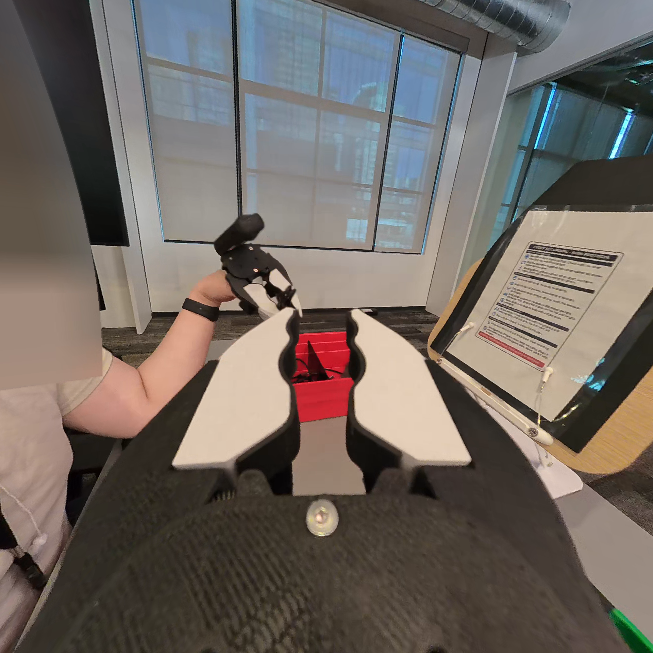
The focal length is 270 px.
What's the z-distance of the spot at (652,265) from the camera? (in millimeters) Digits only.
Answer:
321
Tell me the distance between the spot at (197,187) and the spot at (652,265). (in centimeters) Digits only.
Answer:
301.6
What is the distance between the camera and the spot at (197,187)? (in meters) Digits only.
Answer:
2.567
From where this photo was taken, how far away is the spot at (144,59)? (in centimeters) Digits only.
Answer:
215.9
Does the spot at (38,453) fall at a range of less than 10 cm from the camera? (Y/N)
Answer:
N
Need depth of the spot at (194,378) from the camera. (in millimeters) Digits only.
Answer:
88
